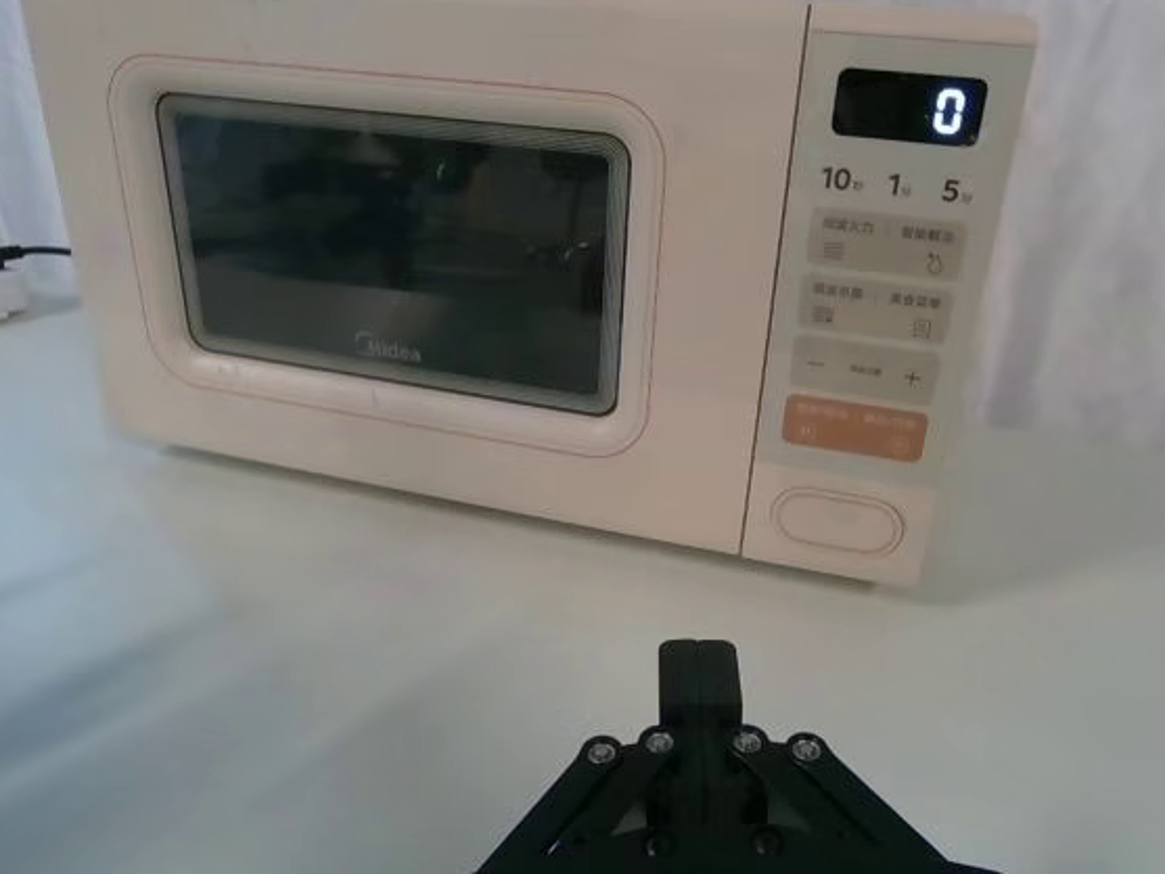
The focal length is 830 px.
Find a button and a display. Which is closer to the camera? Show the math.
Button: at (850, 523), depth ~ 36.8 cm
Display: at (877, 105), depth ~ 30.3 cm
Depths: 30.3 < 36.8
Answer: display
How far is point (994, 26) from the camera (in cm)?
28.8
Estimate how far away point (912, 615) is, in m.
0.379
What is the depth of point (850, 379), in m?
0.343
